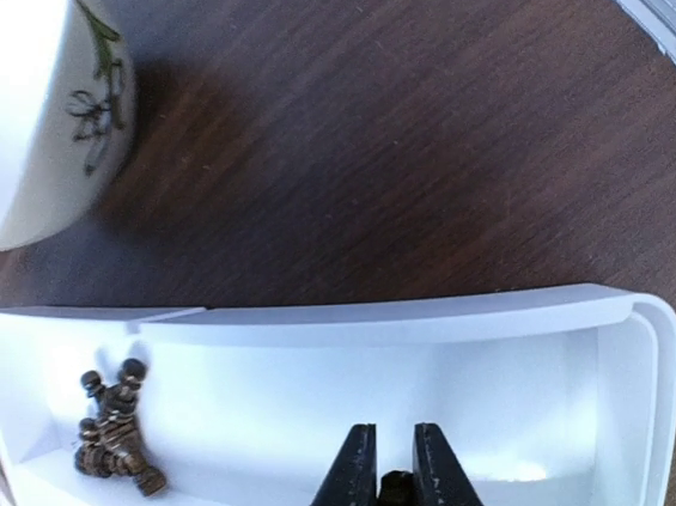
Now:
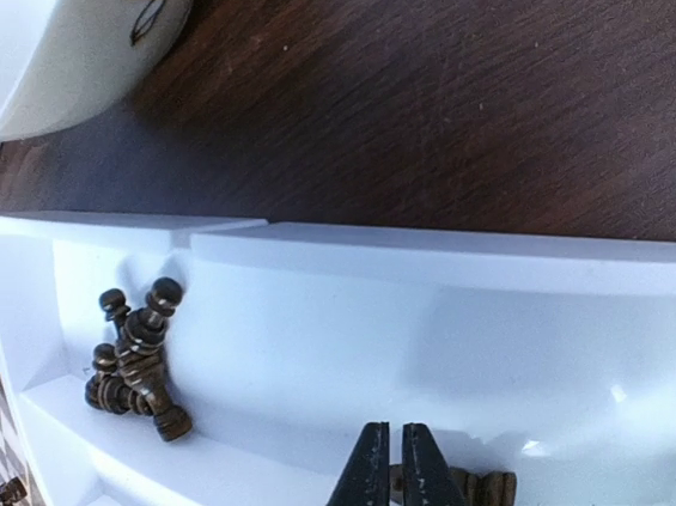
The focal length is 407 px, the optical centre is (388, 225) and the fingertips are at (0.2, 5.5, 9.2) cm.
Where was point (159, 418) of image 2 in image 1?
[137, 476]
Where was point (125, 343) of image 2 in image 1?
[104, 415]
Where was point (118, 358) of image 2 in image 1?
[99, 428]
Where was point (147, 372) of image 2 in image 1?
[124, 437]
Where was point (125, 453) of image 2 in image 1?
out of view
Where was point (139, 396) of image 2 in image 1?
[119, 459]
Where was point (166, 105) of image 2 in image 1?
[120, 217]
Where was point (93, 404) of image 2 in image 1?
[82, 471]
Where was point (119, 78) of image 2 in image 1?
[79, 201]
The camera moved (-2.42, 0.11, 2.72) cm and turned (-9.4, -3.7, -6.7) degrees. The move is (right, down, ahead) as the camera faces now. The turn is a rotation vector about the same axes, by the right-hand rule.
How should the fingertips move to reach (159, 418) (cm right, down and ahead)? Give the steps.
Same point in image 1: (137, 476)
Lens distortion: too large to triangulate
Estimated depth ≈ 12.0 cm
Right of the camera ≈ -8.3 cm
Down from the camera ≈ 7.0 cm
Offset = (right, down, depth) - fingertips = (-8.3, 7.0, 12.0) - (0.2, 5.5, 9.2) = (-8.5, 1.5, 2.8) cm
If I closed now, would that point be between the fingertips? no
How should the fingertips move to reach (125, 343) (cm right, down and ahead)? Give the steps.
Same point in image 1: (104, 415)
Lens distortion: too large to triangulate
Estimated depth ≈ 11.8 cm
Right of the camera ≈ -9.3 cm
Down from the camera ≈ 4.2 cm
Offset = (right, down, depth) - fingertips = (-9.3, 4.2, 11.8) - (0.2, 5.5, 9.2) = (-9.5, -1.3, 2.6) cm
If I closed now, would that point be between the fingertips? no
